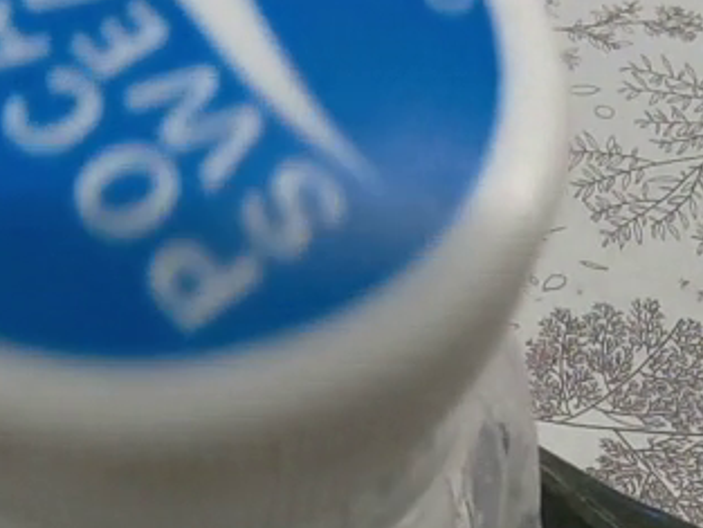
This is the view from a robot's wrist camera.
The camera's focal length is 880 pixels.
Could you check if the surface at [558, 428] is closer to the camera than 48 centimeters?
A: No B: Yes
-> B
Which is closer to where the photo was taken from, the surface at [277, 104] or the surface at [528, 293]?
A: the surface at [277, 104] B: the surface at [528, 293]
-> A
What's the depth to the surface at [12, 88]?
A: 6.0 centimeters B: 2.9 centimeters C: 12.8 centimeters
-> A
The surface at [277, 104] to the surface at [135, 117], how far?
A: 1.0 centimeters B: 7.8 centimeters C: 3.9 centimeters D: 2.0 centimeters
-> A
Distance from the surface at [12, 88] to the surface at [528, 293]?
A: 14.2 centimeters B: 23.1 centimeters
-> B
Which of the surface at [596, 311] and the surface at [600, 504] is at the front, depth-wise?
A: the surface at [596, 311] B: the surface at [600, 504]
-> B
How far back from the lens is the surface at [135, 117]?
A: 9.2 centimeters B: 6.1 centimeters C: 13.9 centimeters
-> B
